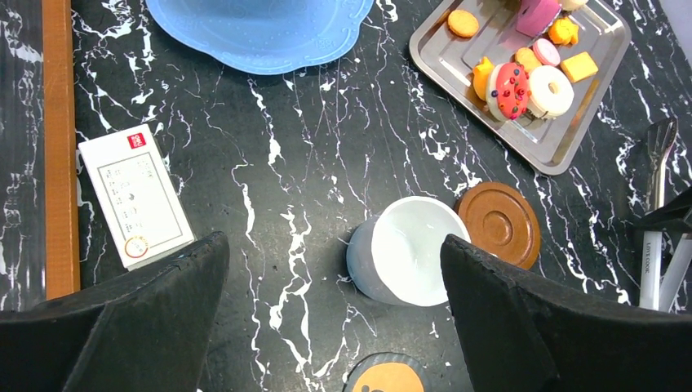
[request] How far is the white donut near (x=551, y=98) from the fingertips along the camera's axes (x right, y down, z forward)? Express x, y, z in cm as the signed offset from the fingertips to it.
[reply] (26.9, -14.5, 29.0)
